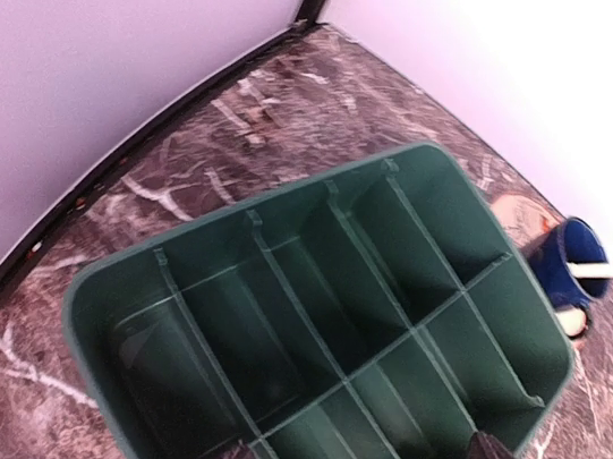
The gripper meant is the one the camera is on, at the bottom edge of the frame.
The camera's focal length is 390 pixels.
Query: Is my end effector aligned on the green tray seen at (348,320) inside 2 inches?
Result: no
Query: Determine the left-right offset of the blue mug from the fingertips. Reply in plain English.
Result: That's 7.3 inches to the right.
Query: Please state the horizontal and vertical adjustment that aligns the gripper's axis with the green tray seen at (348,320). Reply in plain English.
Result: It's 0.2 inches to the left and 3.5 inches down.
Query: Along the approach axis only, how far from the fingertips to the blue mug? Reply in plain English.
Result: 9.5 inches forward.
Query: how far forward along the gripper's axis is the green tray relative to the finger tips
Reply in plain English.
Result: The green tray: 7.7 inches.
